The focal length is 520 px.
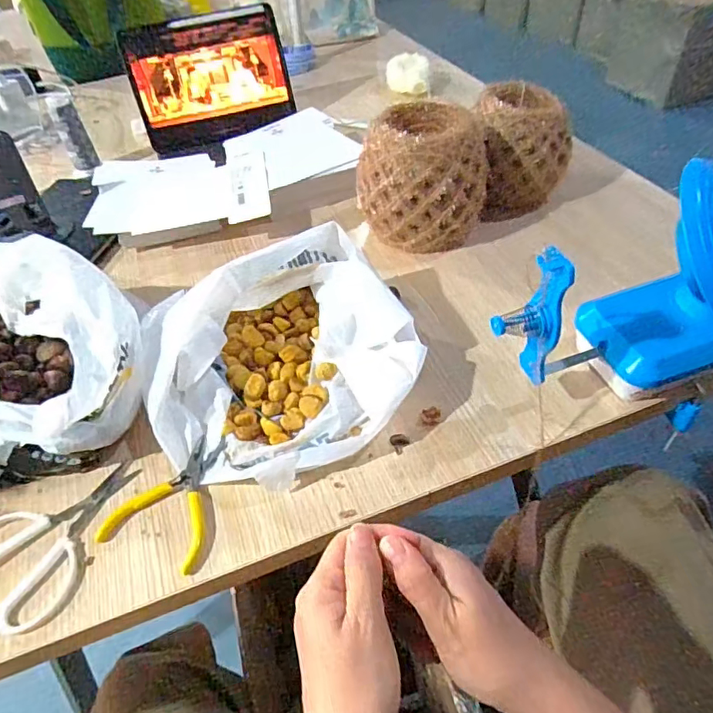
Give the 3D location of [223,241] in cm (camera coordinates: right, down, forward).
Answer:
(-18.2, -15.7, 71.5)

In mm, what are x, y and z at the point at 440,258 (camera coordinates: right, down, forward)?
(102, -119, 640)

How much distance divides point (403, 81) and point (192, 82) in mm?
386

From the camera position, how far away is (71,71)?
119.2cm

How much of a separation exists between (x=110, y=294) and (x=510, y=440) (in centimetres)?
37.6

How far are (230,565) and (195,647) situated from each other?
0.969 feet

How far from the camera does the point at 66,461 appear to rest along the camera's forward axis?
0.447 m

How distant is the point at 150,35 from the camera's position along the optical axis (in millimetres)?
866

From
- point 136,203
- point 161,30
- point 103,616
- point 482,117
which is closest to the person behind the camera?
point 103,616

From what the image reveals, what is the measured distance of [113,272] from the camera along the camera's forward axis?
0.675 meters

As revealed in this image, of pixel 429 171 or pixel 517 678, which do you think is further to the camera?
pixel 429 171

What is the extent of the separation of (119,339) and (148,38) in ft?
2.215

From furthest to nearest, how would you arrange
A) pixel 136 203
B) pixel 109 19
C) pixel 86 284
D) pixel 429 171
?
1. pixel 109 19
2. pixel 136 203
3. pixel 429 171
4. pixel 86 284

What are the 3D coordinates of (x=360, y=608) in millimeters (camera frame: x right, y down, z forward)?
(2, 142, 294)

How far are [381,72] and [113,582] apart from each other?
3.371 ft

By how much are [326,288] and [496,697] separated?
36.6 cm

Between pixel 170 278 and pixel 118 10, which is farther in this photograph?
pixel 118 10

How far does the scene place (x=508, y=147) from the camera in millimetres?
637

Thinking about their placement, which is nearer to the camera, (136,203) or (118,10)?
(136,203)

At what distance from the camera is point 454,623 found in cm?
30.0

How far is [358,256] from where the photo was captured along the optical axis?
51.4 cm

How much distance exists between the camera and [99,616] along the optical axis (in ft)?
1.250

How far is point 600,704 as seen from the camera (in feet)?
0.963
